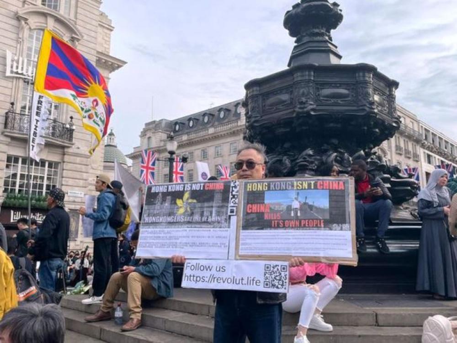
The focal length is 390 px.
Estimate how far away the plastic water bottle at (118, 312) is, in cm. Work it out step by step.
Opposite edges: (118, 302), (118, 325)
Real span ≈ 31.2 cm
Span in pixels = 325 - 302 = 23 px
Depth = focal length × real span / span in pixels = 390 × 31.2 / 23 = 529.0 cm
